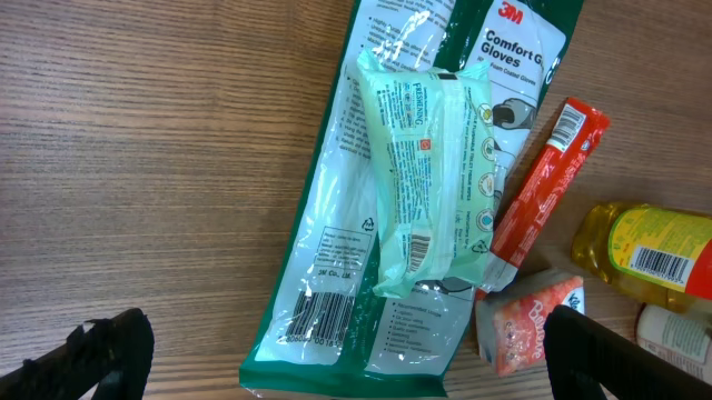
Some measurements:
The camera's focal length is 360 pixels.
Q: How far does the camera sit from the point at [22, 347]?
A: 17.9 centimeters
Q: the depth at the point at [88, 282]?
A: 18.3 centimeters
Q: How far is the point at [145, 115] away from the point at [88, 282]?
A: 9.1 centimeters
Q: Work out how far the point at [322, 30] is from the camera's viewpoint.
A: 19.9 centimeters
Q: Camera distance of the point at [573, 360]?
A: 7.4 centimeters
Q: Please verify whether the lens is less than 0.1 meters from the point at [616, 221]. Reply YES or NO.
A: NO
